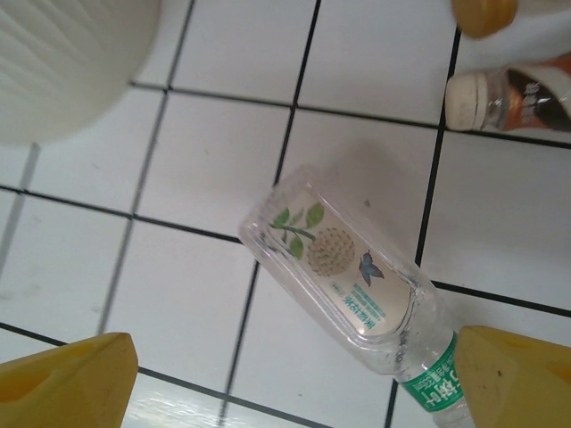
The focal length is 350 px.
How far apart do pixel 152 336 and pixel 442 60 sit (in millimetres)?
272

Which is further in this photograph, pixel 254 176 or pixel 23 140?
pixel 23 140

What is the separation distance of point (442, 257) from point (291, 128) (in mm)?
130

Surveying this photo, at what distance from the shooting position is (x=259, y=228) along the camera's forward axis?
18.2 centimetres

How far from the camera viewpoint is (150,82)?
27.1 cm

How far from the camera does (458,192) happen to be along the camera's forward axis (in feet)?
0.72

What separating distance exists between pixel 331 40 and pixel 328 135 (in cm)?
7.1

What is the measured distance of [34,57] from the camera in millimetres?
204

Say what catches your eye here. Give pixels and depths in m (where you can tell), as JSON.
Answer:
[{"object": "tan cap", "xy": [484, 13], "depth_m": 0.204}, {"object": "clear bottle", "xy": [348, 277]}]

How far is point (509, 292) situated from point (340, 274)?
0.12 metres

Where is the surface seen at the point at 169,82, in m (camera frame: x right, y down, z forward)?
(-0.088, -0.103, 0.268)

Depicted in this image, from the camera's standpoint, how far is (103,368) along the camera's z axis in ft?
0.26

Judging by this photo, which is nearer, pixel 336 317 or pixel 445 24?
pixel 336 317

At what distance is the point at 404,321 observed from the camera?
16.0 centimetres

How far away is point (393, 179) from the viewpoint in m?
0.23

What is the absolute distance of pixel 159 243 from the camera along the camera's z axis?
9.80 inches

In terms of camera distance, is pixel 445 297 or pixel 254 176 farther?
pixel 254 176

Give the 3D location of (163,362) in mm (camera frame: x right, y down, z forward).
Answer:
(-82, 97, 235)
